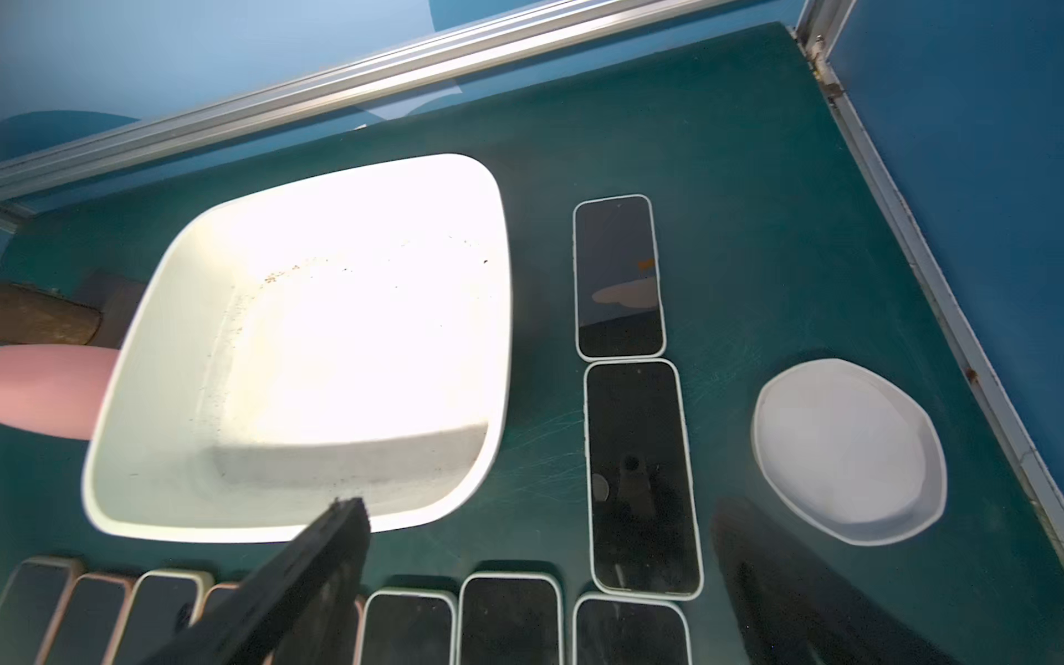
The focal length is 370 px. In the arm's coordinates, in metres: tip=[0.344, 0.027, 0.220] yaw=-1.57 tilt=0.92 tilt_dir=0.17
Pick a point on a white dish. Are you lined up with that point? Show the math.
White dish: at (846, 455)
Where the gripper would land if lowered straight down: (595, 518)
Offset right in the picture: about 0.175 m
Offset up in the picture: about 0.038 m
Picture right, in the arm's axes = (cos(yaw), sin(yaw)) = (cos(-1.57), sin(-1.57)) = (0.001, -1.000)
Picture up, in the arm's axes = (-sin(yaw), cos(yaw)) = (1.000, 0.001)
Move = offset right * picture right + offset up * picture up = 0.175 * (0.001, -1.000) + 0.038 * (1.000, 0.001) = (0.038, -0.175) m
Goal = tip + move = (0.344, 0.027) + (0.038, -0.175) = (0.382, -0.148) m
Length of the move = sqrt(0.038^2 + (-0.175)^2) = 0.179 m
Lined up (within 0.02 m)? 0.179 >= 0.02, so no
